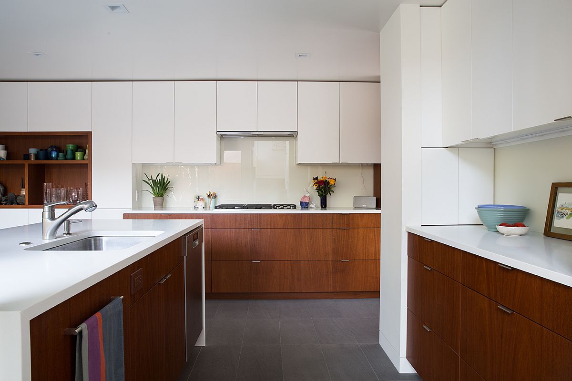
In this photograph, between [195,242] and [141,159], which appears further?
[141,159]

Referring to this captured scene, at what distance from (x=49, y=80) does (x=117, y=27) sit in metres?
1.87

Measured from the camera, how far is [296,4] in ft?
7.85

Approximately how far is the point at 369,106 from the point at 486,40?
85.8 inches

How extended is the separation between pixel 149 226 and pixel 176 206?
2.14 meters

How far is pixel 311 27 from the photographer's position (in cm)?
274

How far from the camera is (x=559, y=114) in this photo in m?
1.42

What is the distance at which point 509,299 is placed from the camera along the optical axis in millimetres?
1323

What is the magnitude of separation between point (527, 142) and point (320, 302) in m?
2.50

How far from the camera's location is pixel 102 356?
1068 millimetres

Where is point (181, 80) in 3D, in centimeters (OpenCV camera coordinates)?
(-121, -128, 404)

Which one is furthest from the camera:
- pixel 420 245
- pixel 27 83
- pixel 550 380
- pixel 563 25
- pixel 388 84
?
pixel 27 83

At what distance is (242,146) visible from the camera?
4.44 meters

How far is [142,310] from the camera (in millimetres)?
1517

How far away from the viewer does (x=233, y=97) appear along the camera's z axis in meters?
4.02

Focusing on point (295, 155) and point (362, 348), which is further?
point (295, 155)

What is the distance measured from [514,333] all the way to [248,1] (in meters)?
2.37

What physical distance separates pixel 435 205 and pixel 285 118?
2.15 metres

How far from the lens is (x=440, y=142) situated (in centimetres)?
238

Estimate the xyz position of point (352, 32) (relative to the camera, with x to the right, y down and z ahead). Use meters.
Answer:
(0.54, -1.28, 2.81)

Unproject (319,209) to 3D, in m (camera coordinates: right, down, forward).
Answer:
(0.39, 0.22, 4.08)

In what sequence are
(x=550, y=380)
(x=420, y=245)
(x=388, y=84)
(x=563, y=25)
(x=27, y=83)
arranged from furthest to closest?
(x=27, y=83)
(x=388, y=84)
(x=420, y=245)
(x=563, y=25)
(x=550, y=380)

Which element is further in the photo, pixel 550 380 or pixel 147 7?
pixel 147 7
